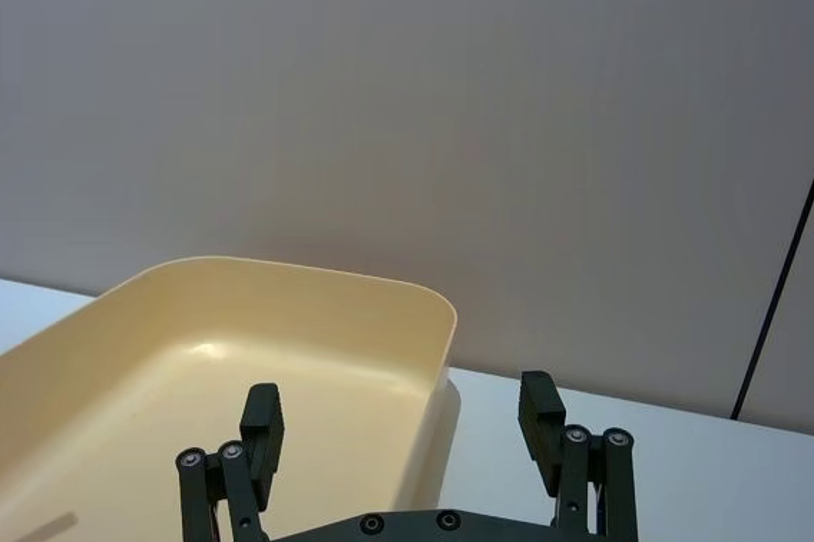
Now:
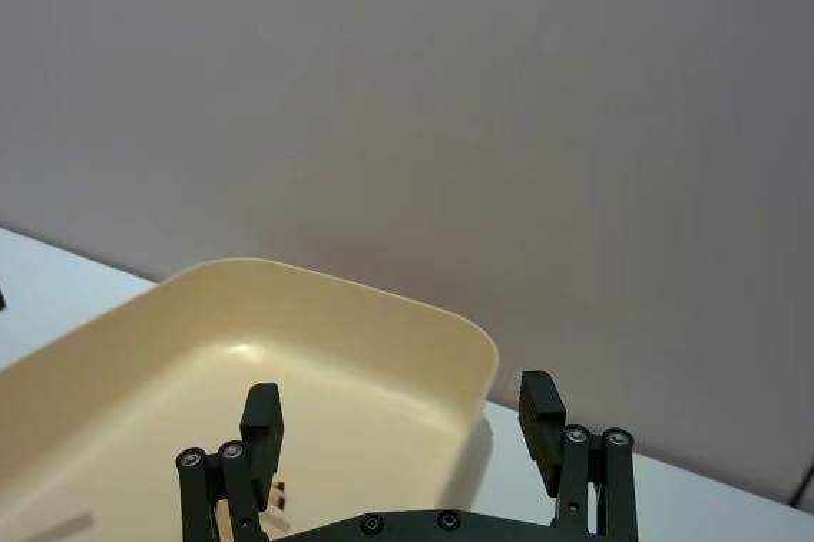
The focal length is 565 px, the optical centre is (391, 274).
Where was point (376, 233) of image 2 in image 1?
[328, 218]
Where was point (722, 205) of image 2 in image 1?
[639, 151]
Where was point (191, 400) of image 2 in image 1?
[162, 399]
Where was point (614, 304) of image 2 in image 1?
[556, 256]
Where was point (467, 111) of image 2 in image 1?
[402, 90]
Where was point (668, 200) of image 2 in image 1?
[591, 152]
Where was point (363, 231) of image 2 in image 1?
[315, 218]
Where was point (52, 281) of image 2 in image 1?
[1, 308]
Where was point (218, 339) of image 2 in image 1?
[182, 340]
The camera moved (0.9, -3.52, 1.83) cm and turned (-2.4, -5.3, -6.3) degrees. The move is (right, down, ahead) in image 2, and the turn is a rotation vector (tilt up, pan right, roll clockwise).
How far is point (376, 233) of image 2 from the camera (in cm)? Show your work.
Match in image 1: (328, 218)
Lens distortion: small
Without the rotation = (328, 218) rotated by (2.4, 5.3, 6.3) degrees = (388, 191)
Disparity in y = 191 − 233 = -42 px
Pixels from centre = 191 − 274 = -83 px
Depth = (focal length × move down − pixels from centre × move ahead) ÷ disparity = (565 × (-3.52) − (-83) × 1.83) ÷ (-42) = (-1988.8 − (-151.89)) ÷ (-42) = -1836.91 ÷ (-42) = 43.7 cm
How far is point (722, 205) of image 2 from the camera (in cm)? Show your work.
Match in image 1: (639, 151)
Lens distortion: small
Without the rotation = (639, 151) rotated by (2.4, 5.3, 6.3) degrees = (721, 152)
Disparity in y = 152 − 205 = -53 px
Pixels from centre = 152 − 274 = -122 px
Depth = (focal length × move down − pixels from centre × move ahead) ÷ disparity = (565 × (-3.52) − (-122) × 1.83) ÷ (-53) = (-1988.8 − (-223.26)) ÷ (-53) = -1765.54 ÷ (-53) = 33.3 cm
